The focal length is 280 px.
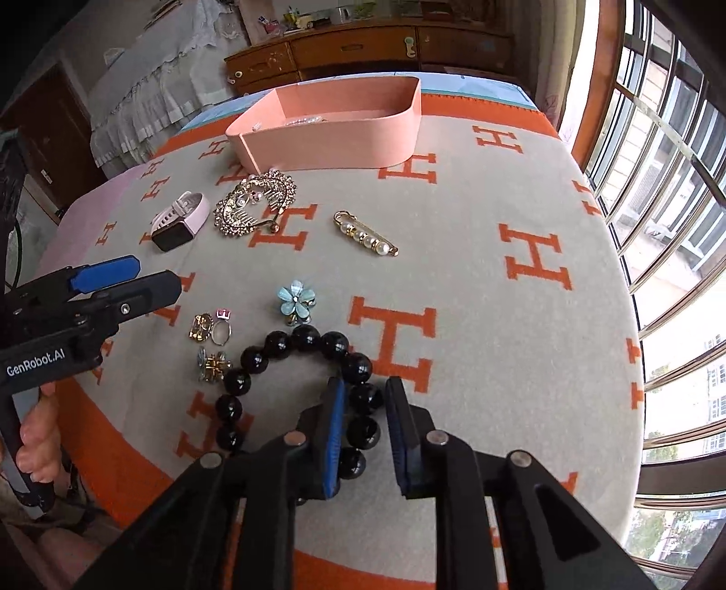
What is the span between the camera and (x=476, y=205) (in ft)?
0.567

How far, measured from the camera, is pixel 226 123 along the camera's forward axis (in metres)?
0.333

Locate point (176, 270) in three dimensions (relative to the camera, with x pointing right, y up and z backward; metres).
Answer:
(-0.156, 0.035, -0.191)

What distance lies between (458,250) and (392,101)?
215 mm

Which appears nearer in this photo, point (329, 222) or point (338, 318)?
point (338, 318)

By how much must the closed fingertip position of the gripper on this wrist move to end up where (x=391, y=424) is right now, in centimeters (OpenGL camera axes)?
(0.9, -0.5, 3.2)

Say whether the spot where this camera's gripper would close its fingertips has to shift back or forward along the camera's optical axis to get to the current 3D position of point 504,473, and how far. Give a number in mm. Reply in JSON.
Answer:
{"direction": "back", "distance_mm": 66}

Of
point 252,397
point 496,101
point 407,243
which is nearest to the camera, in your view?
point 252,397

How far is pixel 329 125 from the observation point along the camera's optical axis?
172mm

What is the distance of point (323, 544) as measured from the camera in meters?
0.098

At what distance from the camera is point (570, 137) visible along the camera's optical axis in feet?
1.457

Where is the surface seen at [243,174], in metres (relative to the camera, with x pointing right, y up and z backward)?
(-0.121, 0.138, -0.235)

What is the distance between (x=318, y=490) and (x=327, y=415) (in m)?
0.029

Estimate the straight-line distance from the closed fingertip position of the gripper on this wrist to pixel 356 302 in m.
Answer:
0.048

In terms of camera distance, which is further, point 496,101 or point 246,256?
point 496,101

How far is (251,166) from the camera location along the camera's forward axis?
0.220 meters

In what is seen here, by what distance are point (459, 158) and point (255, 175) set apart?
0.185 metres

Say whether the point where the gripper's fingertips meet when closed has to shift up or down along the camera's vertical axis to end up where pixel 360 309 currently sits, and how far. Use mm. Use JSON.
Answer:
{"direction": "up", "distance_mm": 38}

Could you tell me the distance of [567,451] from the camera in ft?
0.324

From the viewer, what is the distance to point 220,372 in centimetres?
14.3

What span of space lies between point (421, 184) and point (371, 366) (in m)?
0.140

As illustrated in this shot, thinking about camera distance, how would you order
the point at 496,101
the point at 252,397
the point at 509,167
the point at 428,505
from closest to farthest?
the point at 428,505
the point at 252,397
the point at 509,167
the point at 496,101

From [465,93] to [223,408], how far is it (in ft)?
1.439

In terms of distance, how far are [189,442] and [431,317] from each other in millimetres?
158

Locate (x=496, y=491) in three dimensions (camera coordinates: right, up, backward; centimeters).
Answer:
(3.8, -5.2, -6.1)

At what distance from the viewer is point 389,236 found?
0.170m

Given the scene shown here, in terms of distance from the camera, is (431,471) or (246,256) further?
(246,256)
